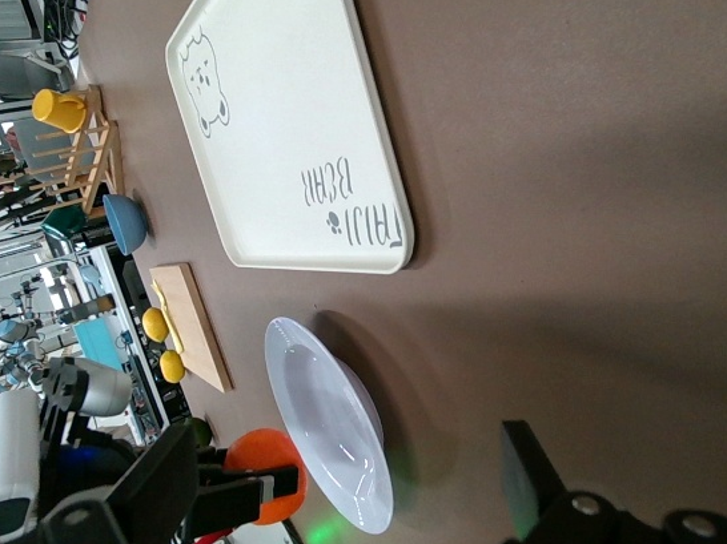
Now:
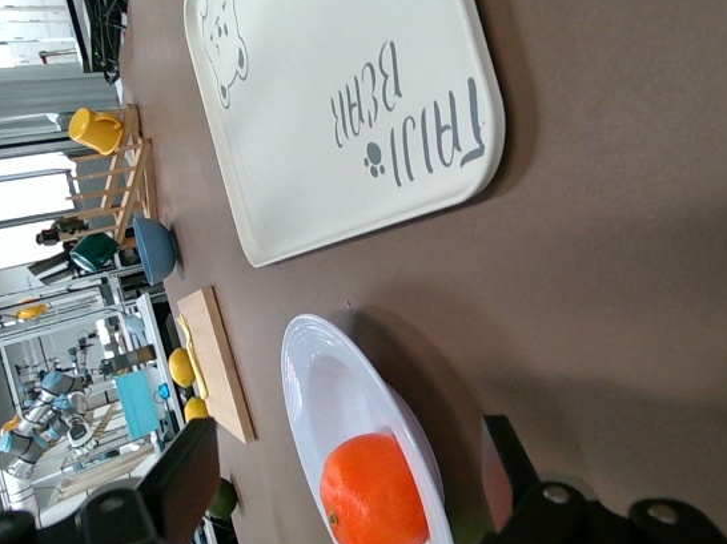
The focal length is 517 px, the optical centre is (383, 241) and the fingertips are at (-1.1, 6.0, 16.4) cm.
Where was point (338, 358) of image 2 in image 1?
[309, 348]
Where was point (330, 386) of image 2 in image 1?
[303, 365]
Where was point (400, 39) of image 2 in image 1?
[351, 159]
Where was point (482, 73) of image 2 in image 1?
[400, 208]
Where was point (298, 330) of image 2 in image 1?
[278, 327]
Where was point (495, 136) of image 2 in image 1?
[409, 241]
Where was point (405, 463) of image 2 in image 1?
[357, 418]
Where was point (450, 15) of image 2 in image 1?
[382, 163]
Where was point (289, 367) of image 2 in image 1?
[270, 350]
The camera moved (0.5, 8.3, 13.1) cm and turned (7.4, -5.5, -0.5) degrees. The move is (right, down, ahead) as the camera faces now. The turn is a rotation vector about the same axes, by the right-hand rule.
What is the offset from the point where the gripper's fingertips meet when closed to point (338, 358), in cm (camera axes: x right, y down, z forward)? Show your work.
In image 1: (309, 348)
Lens distortion: small
With the camera's turn undone = (309, 348) rotated by (-7.4, 5.5, 0.5) degrees = (356, 418)
Parallax in y = 418 - 358 = 60 px
Pixels from centre = 418 - 241 = 177 px
Depth = (focal length * move down - pixels from centre * move ahead) / parallax = (517 * 8.3 - 177 * 13.1) / 60 = (4291.1 - 2318.7) / 60 = 1972.4 / 60 = 32.9 cm
Right of the camera = (x - centre x) * depth / focal length = (338 - 383) * 32.9 / 517 = -2.9 cm
Down from the camera = (y - centre y) * depth / focal length = (358 - 241) * 32.9 / 517 = 7.4 cm
From the fingertips = (right, down, depth) - fingertips = (-2.9, 7.4, 32.9) - (-1.1, 6.0, 16.4) = (-1.8, 1.4, 16.5) cm
Between the fingers? no
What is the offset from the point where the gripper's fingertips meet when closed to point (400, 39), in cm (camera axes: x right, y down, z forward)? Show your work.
In image 1: (351, 159)
Lens distortion: small
With the camera's turn undone = (351, 159) rotated by (-7.4, 5.5, 0.5) degrees = (401, 226)
Parallax in y = 226 - 39 = 187 px
Pixels from centre = 226 - 241 = -15 px
Depth = (focal length * move down - pixels from centre * move ahead) / parallax = (517 * 8.3 - (-15) * 13.1) / 187 = (4291.1 - (-196.5)) / 187 = 4487.6 / 187 = 24.0 cm
Right of the camera = (x - centre x) * depth / focal length = (400 - 383) * 24.0 / 517 = 0.8 cm
Down from the camera = (y - centre y) * depth / focal length = (39 - 241) * 24.0 / 517 = -9.4 cm
From the fingertips = (right, down, depth) - fingertips = (0.8, -9.4, 24.0) - (-1.1, 6.0, 16.4) = (1.9, -15.4, 7.6) cm
Between the fingers? no
